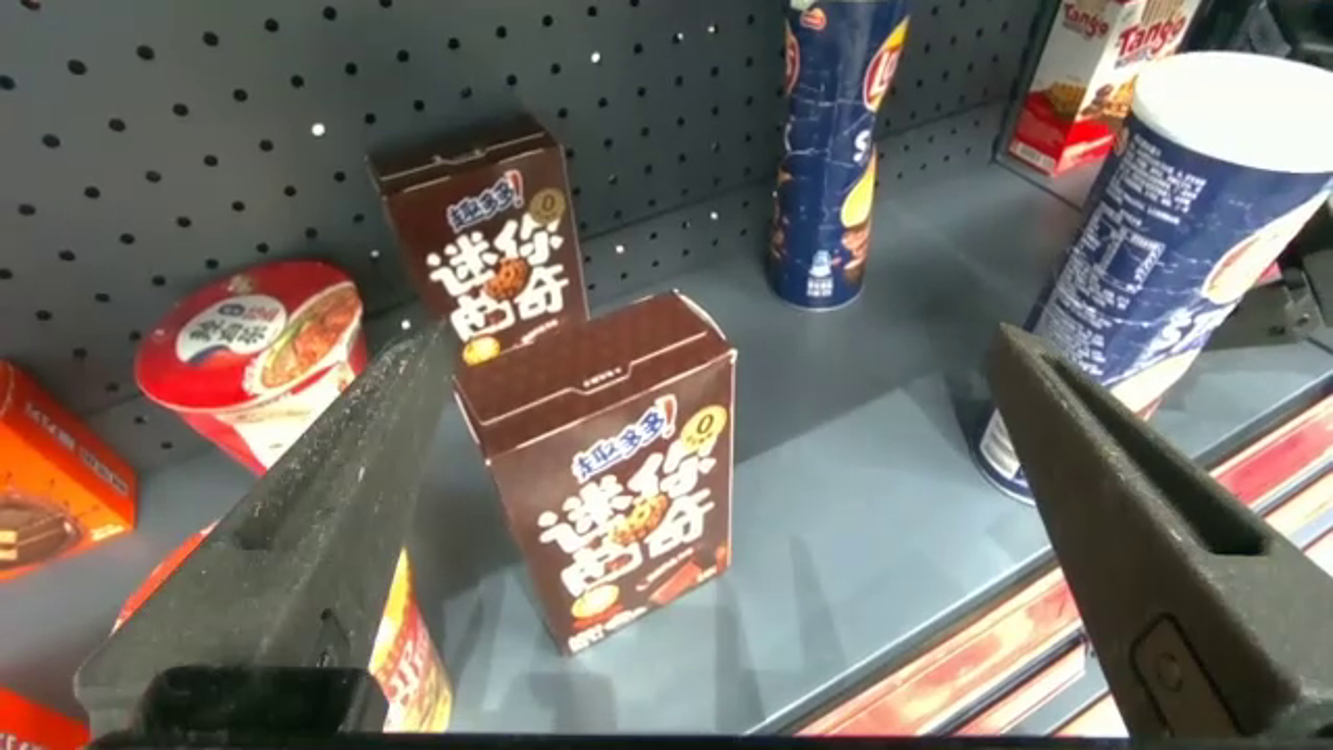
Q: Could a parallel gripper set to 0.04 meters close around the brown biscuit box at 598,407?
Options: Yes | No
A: No
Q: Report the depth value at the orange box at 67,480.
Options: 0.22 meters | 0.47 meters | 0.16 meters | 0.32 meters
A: 0.32 meters
